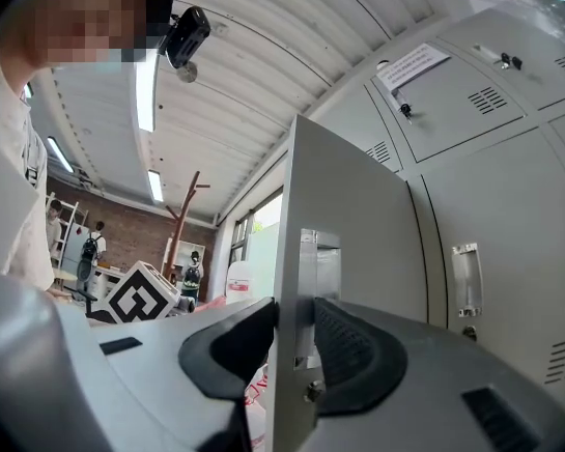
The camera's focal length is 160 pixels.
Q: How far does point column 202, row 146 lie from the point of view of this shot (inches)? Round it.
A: 82 in
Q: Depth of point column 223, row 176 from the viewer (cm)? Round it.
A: 276 cm
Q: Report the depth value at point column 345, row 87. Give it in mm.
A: 1030 mm
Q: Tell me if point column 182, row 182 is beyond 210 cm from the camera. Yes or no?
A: Yes
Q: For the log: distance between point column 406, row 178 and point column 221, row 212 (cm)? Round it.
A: 440 cm
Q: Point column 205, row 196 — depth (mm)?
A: 3454 mm
